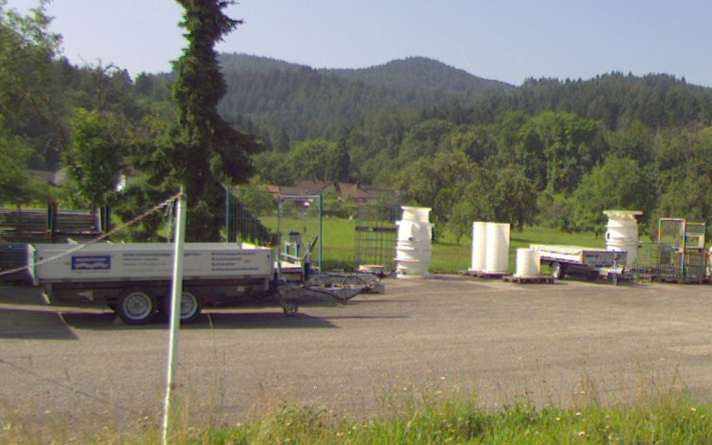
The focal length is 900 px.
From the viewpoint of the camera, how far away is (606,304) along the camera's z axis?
16.9 metres

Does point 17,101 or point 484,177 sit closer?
point 17,101

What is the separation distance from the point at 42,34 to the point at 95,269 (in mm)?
29605

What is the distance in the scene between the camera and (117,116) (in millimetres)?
33501

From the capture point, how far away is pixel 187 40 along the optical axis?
25.6m

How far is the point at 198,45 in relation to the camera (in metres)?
25.6

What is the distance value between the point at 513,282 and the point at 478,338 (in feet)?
32.8

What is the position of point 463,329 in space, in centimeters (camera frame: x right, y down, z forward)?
(152, 145, 1249)

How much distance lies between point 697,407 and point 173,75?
2040 centimetres

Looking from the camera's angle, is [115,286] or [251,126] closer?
[115,286]

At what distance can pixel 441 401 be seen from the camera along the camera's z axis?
645 cm

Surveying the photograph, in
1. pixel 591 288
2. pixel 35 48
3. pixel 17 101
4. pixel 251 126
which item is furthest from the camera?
pixel 35 48

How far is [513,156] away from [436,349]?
159 ft

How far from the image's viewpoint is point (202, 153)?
83.4 ft

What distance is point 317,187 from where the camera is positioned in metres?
22.0

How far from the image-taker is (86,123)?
34.5 m

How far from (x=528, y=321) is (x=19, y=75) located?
28.5 meters

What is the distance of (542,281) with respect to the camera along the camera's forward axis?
2240cm

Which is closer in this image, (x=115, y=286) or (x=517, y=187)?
(x=115, y=286)

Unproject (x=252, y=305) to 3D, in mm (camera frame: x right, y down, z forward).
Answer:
(-1608, 1295, 14825)

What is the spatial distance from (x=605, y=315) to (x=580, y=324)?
167 centimetres

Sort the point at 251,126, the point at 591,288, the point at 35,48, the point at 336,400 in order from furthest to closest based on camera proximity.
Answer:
the point at 35,48
the point at 251,126
the point at 591,288
the point at 336,400

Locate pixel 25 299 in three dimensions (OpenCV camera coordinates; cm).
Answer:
(-493, 115, 1447)
